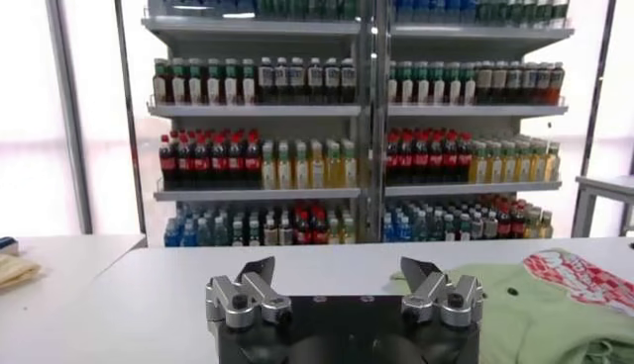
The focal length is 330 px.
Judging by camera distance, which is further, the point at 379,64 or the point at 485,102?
the point at 485,102

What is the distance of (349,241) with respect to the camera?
58.48 inches

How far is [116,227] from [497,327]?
227.5cm

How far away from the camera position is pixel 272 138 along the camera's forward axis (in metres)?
1.696

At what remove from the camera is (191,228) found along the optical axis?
4.684ft

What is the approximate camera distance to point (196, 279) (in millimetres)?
513

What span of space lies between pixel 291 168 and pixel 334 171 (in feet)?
0.619

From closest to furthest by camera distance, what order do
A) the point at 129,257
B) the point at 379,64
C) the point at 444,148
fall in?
1. the point at 129,257
2. the point at 379,64
3. the point at 444,148

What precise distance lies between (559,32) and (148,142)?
6.889ft

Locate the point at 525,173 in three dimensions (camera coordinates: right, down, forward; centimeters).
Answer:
(97.8, -6.5, 152.3)

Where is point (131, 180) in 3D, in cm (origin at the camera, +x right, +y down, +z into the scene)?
(-116.6, -4.3, 203.8)

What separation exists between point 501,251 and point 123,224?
2178mm

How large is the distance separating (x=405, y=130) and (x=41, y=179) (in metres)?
2.138

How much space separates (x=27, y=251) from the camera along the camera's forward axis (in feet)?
1.999

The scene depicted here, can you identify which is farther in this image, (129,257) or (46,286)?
(129,257)

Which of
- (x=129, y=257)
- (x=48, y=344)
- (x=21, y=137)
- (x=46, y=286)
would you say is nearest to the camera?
(x=48, y=344)

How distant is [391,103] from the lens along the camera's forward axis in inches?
57.00

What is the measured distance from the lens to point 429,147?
148.2 centimetres

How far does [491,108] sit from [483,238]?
612 millimetres

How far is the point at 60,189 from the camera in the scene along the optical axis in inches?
77.27

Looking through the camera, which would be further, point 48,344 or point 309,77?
point 309,77

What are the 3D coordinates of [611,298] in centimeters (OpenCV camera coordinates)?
(41.9, 15.8, 46.2)

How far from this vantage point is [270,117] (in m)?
1.669
